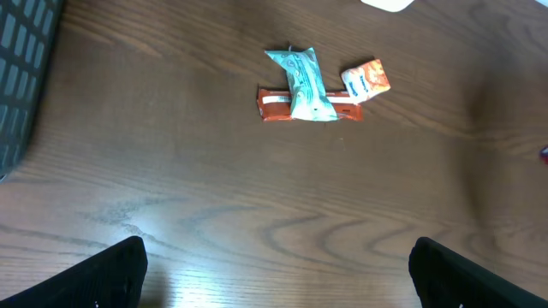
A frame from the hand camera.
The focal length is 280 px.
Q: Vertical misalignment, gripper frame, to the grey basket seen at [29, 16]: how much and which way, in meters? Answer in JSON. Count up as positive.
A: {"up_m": 0.074}
